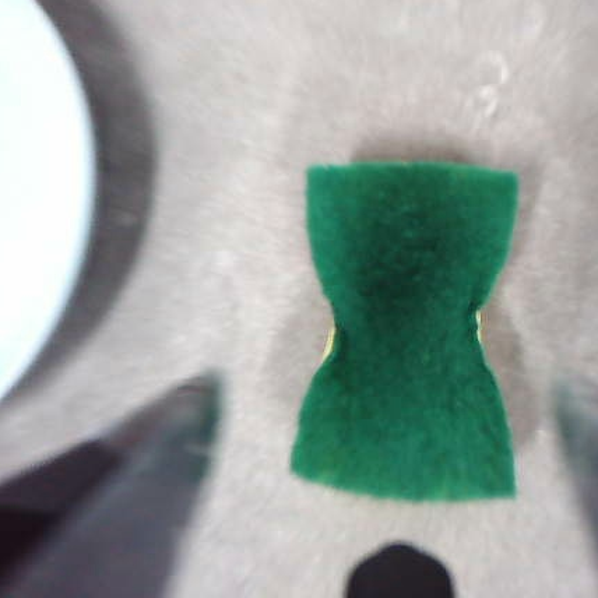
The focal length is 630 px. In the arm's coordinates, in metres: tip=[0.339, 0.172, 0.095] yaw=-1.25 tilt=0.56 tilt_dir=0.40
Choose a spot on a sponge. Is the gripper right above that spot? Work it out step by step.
Sponge: pixel (401, 419)
Going straight down, the gripper lands at: (396, 381)
Error right in the image ≈ 0.001 m
Error up in the image ≈ -0.011 m
Image right, in the arm's axes = (cos(yaw), sin(yaw)) = (cos(-1.25), sin(-1.25)) = (0.315, -0.949)
Image up, in the arm's axes = (-sin(yaw), cos(yaw)) = (0.949, 0.315)
Move = error right × image right + error up × image up = 0.001 × (0.315, -0.949) + (-0.011) × (0.949, 0.315) = (-0.010, -0.004) m
Target = tip + move = (0.339, 0.172) + (-0.010, -0.004) = (0.329, 0.168) m
Distance to move = √((-0.010)² + (-0.004)²) = 0.011 m
Lined up (within 0.02 m)? 0.011 < 0.02, so yes
